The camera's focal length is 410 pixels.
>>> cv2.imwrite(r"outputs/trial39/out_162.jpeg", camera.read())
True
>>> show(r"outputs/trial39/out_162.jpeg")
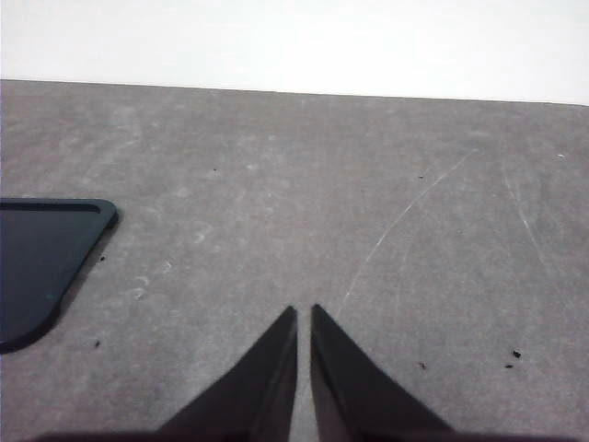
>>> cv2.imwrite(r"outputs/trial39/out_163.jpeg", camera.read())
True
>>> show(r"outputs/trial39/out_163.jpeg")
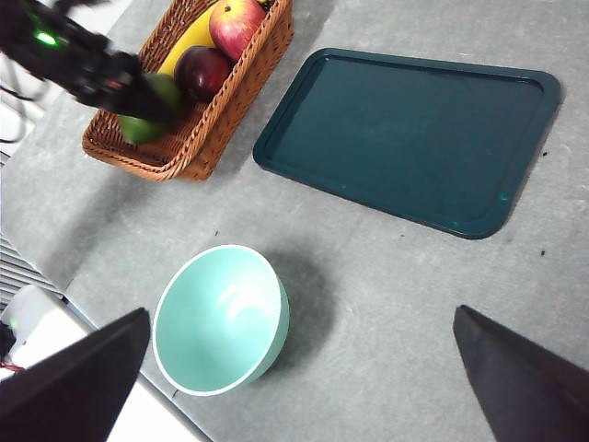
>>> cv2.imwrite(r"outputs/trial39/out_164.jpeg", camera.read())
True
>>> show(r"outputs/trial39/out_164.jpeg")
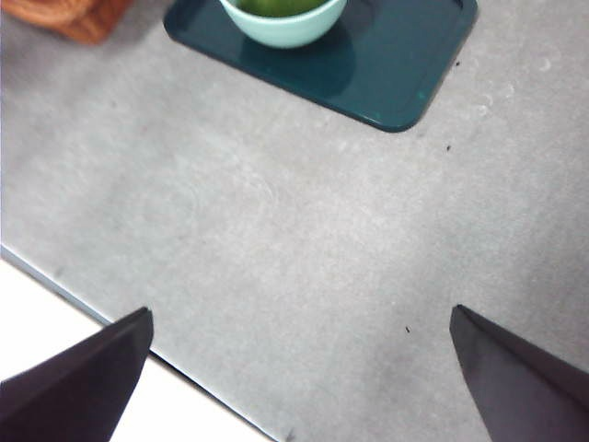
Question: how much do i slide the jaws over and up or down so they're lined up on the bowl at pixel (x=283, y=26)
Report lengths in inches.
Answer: left 0.6 and up 3.8

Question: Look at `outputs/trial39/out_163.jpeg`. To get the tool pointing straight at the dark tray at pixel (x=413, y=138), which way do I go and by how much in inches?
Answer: right 4.1 and up 0.1

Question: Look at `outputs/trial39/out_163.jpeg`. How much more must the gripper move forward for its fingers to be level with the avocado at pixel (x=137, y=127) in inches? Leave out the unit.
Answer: 15.3

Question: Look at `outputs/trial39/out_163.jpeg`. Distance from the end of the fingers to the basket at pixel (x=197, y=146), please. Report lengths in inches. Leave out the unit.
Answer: 13.3

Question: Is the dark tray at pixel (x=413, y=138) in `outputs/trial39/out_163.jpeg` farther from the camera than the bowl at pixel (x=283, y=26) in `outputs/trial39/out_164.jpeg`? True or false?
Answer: true

